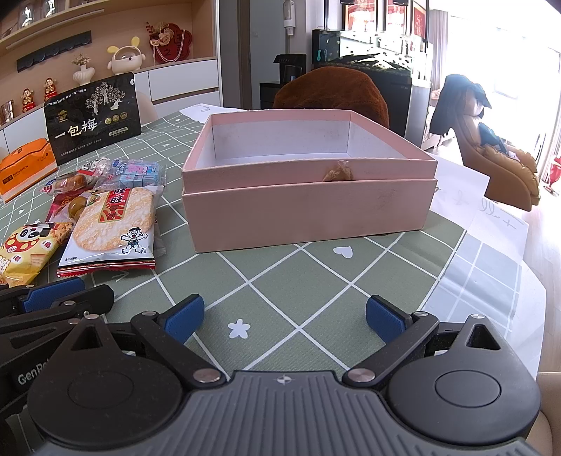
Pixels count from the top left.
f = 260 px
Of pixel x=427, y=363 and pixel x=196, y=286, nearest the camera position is pixel x=427, y=363.
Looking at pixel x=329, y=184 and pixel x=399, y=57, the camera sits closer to pixel x=329, y=184.
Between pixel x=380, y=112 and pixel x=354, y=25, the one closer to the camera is pixel x=380, y=112.
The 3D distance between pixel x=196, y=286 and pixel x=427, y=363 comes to 15 cm.
